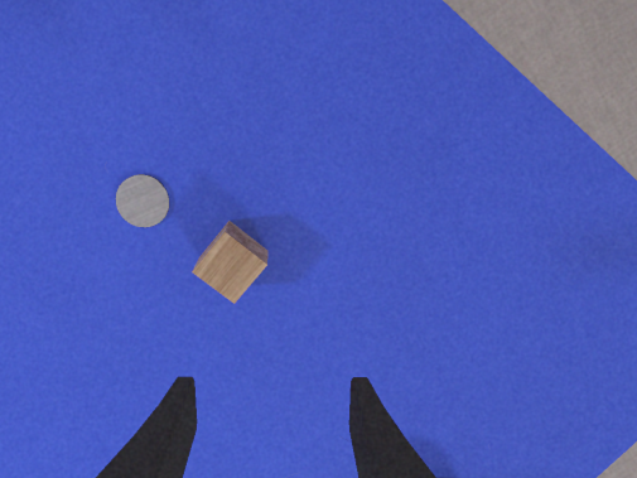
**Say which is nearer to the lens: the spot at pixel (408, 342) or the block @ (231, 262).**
the block @ (231, 262)

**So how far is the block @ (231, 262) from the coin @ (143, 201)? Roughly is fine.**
about 5 centimeters

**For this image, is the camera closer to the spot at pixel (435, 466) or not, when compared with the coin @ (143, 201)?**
no

